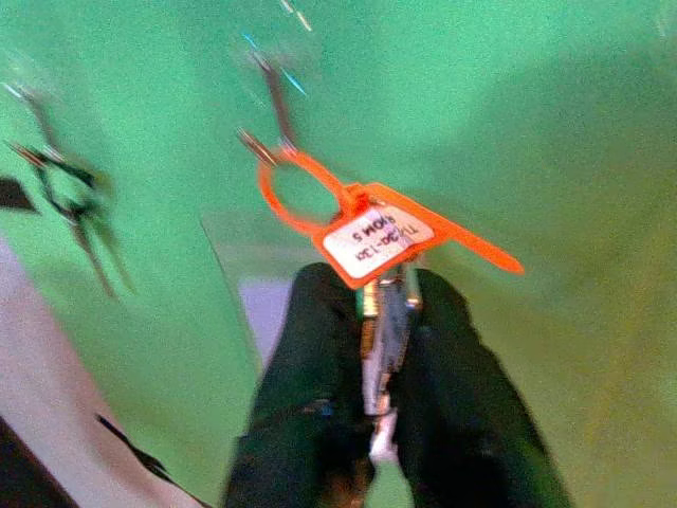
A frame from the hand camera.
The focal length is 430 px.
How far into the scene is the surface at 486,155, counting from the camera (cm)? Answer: 9 cm
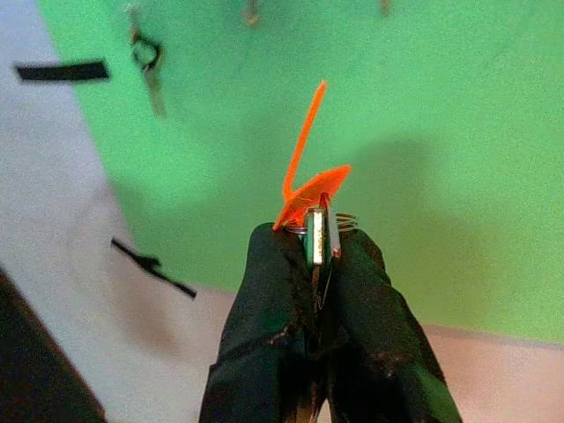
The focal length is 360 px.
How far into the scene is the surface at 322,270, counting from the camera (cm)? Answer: 8 cm
